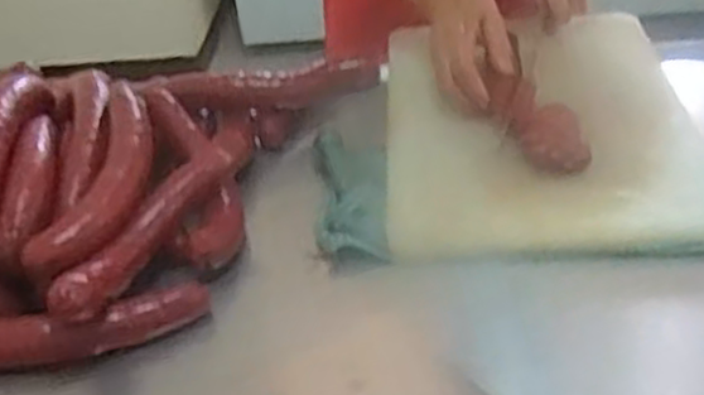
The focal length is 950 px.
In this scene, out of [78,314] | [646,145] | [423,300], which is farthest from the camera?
[646,145]

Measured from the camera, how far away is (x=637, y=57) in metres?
1.038

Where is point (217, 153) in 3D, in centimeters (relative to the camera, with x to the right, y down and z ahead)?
(-12.5, -4.1, 87.7)

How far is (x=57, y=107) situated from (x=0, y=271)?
25.3 cm

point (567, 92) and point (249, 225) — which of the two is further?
point (567, 92)

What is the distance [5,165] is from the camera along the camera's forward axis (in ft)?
2.725

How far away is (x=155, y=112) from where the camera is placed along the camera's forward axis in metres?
0.947

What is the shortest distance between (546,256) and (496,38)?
271mm

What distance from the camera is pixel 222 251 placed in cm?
82.9

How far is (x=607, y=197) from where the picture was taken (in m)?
0.838

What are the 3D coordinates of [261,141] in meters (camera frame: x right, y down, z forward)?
(-0.097, -0.060, 1.021)

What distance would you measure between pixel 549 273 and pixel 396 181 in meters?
0.176

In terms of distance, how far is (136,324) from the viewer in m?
0.768

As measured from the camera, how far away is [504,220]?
839 mm

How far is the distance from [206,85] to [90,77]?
0.123m

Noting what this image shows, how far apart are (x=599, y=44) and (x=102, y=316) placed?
64.7 centimetres

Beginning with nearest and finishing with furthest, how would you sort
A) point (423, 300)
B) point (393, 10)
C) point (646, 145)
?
point (423, 300) → point (646, 145) → point (393, 10)

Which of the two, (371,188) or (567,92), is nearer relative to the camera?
(371,188)

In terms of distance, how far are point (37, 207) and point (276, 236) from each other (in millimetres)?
212

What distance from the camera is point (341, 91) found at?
3.607 ft

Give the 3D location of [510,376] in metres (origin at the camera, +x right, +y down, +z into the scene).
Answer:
(0.123, 0.139, 0.735)

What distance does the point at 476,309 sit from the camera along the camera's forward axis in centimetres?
77.8

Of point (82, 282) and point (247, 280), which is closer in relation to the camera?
point (82, 282)
